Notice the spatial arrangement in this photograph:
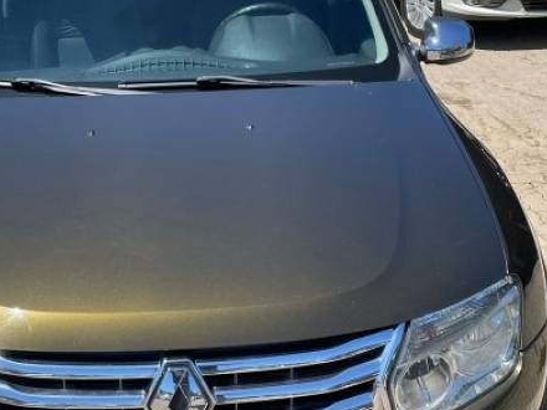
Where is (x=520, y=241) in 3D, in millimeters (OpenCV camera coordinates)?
(642, 95, 2309)

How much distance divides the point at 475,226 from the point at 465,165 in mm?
302

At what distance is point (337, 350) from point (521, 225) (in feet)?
2.47

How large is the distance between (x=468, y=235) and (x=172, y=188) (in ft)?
2.55

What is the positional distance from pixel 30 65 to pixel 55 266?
1122 mm

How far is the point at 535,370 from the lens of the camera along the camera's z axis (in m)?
2.21

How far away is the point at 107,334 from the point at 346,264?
588mm

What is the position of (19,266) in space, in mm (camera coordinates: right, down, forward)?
(-610, 148, 2012)

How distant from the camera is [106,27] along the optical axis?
9.80 feet

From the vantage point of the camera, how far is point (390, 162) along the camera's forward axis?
2467 mm

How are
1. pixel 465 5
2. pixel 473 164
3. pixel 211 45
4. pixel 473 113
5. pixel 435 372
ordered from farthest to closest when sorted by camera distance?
pixel 465 5
pixel 473 113
pixel 211 45
pixel 473 164
pixel 435 372

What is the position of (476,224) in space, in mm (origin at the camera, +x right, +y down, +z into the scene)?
(521, 49, 2268)

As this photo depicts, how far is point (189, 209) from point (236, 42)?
98 centimetres

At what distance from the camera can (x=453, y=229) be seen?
223 centimetres

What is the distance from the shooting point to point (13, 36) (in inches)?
117

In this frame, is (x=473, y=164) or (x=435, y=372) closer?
(x=435, y=372)

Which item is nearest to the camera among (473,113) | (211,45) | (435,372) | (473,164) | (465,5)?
(435,372)

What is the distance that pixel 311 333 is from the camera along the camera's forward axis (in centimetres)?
191

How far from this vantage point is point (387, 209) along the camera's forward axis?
226 centimetres

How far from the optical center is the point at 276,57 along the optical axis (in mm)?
2983

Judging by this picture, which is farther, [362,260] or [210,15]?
[210,15]

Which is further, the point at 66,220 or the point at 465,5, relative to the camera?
the point at 465,5

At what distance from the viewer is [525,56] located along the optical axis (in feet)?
24.5
